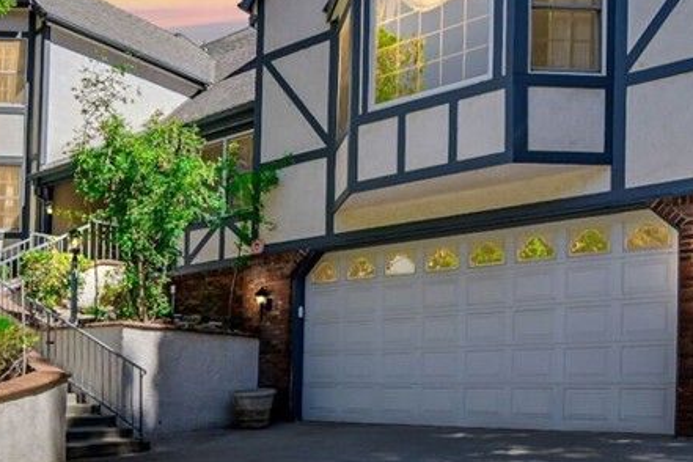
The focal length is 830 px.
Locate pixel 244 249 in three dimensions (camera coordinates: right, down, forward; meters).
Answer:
(-1.66, 0.29, 13.08)

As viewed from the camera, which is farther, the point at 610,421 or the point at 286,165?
the point at 286,165

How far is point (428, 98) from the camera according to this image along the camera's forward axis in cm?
1037

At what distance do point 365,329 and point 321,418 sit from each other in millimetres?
1483

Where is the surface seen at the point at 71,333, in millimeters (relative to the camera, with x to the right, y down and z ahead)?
(-3543, 1325, 10271)

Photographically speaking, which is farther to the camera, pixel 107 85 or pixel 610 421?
pixel 107 85

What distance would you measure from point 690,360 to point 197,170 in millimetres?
7142

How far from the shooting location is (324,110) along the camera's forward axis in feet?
40.9

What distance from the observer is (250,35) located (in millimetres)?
22064

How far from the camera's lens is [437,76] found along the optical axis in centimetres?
1052

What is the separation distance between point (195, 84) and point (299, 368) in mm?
11304

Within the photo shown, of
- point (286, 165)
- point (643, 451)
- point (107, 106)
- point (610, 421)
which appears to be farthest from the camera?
point (107, 106)

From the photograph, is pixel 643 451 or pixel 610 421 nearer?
pixel 643 451

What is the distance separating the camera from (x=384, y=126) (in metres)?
10.8

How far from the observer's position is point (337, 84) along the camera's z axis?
40.4 ft

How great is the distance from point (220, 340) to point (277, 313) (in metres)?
1.16

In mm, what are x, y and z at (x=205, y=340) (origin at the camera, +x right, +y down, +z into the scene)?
(-1979, 1514, 11297)

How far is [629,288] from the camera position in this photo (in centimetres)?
964

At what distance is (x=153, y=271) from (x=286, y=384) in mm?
2663

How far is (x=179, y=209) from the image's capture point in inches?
487

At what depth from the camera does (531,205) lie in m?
10.2

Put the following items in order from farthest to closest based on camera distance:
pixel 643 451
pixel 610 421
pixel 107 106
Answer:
pixel 107 106, pixel 610 421, pixel 643 451

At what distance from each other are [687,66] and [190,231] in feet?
26.5
